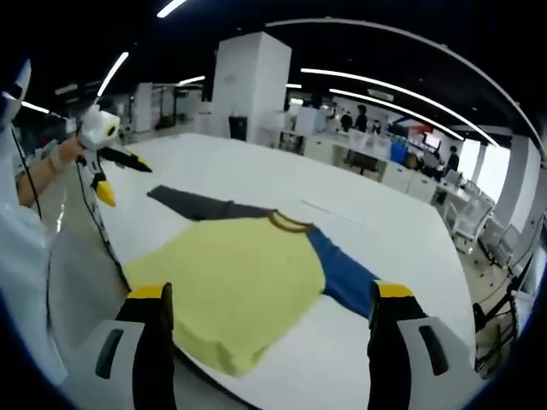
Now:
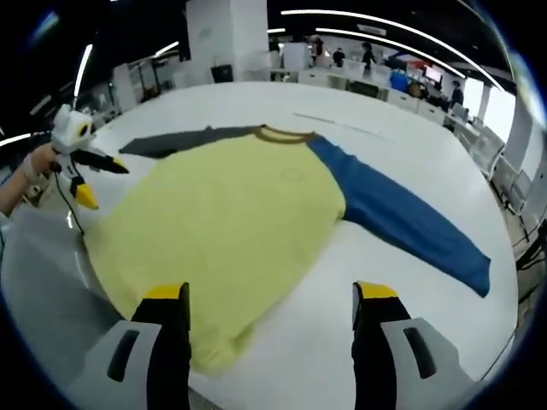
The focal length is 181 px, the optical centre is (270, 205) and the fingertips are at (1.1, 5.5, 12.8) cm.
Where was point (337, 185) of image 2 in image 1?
[322, 270]
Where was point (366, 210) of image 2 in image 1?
[338, 289]
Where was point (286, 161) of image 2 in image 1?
[290, 248]
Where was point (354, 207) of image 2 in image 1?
[331, 287]
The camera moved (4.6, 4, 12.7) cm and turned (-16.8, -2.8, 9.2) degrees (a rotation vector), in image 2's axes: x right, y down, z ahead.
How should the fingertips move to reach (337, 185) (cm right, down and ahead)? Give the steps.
Match in image 1: (322, 270)
Lens distortion: too large to triangulate
Depth ~ 24.5 cm
Right of the camera ~ 9.5 cm
Down from the camera ~ -2.8 cm
From the fingertips = (right, down, depth) - fingertips = (9.5, -2.8, 24.5) - (1.1, 5.5, 12.8) = (8.4, -8.3, 11.7) cm
Between the fingers? no
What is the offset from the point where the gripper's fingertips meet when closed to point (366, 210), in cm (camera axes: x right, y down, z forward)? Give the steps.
Match in image 1: (338, 289)
Lens distortion: too large to triangulate
Depth ~ 20.7 cm
Right of the camera ~ 12.2 cm
Down from the camera ~ 0.6 cm
From the fingertips = (right, down, depth) - fingertips = (12.2, 0.6, 20.7) - (1.1, 5.5, 12.8) = (11.1, -4.9, 7.9) cm
Between the fingers? no
